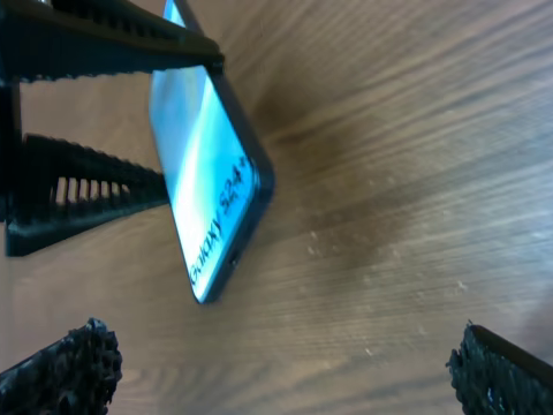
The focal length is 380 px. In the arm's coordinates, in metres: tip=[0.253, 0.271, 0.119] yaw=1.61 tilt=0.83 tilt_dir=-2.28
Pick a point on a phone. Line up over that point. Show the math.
Phone: pixel (218, 168)
Spot straight below the gripper: (449, 292)
Gap right in the image ≈ -0.047 m
Gap up in the image ≈ 0.053 m
Image right, in the arm's axes = (cos(yaw), sin(yaw)) = (cos(1.61), sin(1.61)) = (-0.039, 0.999)
Image up, in the arm's axes = (-sin(yaw), cos(yaw)) = (-0.999, -0.039)
Move = gap right * image right + gap up * image up = -0.047 * (-0.039, 0.999) + 0.053 * (-0.999, -0.039) = (-0.051, -0.049) m
Target = tip + move = (0.253, 0.271) + (-0.051, -0.049) = (0.202, 0.222) m
Length of the move = sqrt((-0.051)^2 + (-0.049)^2) = 0.071 m
Lined up before moving (within 0.02 m)? 0.071 >= 0.02, so no
